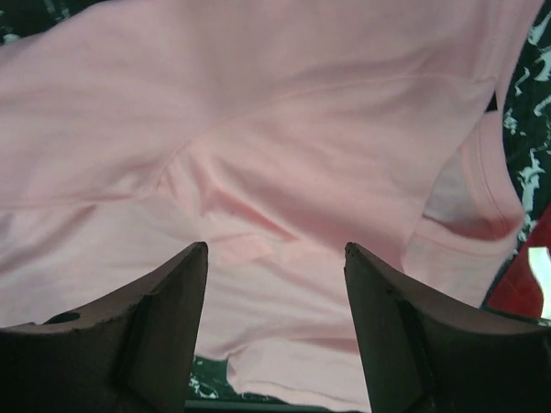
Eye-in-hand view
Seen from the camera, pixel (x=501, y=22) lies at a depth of 0.17 m.
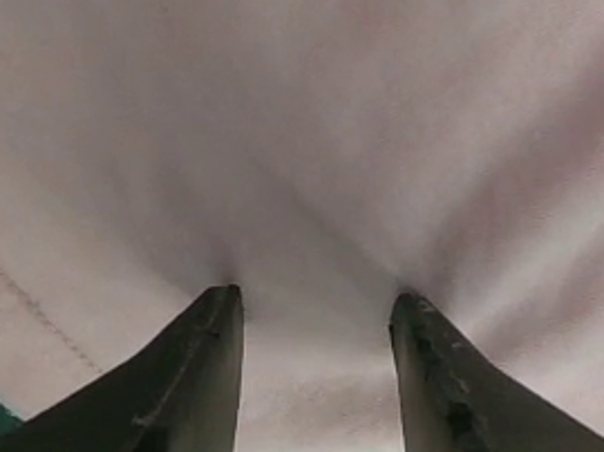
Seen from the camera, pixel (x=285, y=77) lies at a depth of 0.12 m.
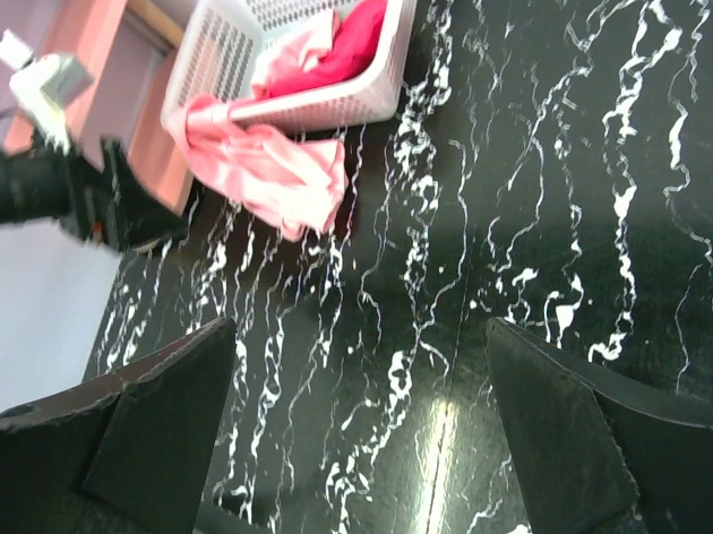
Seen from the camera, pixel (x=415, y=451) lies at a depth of 0.40 m.
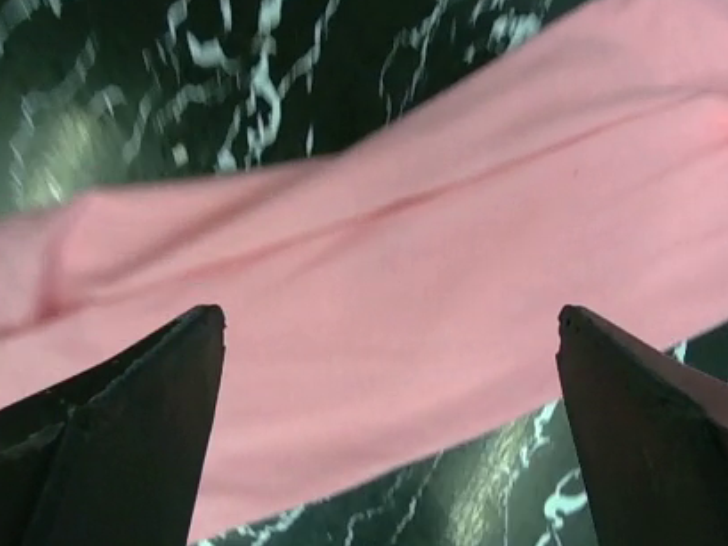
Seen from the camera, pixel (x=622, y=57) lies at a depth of 0.34 m.
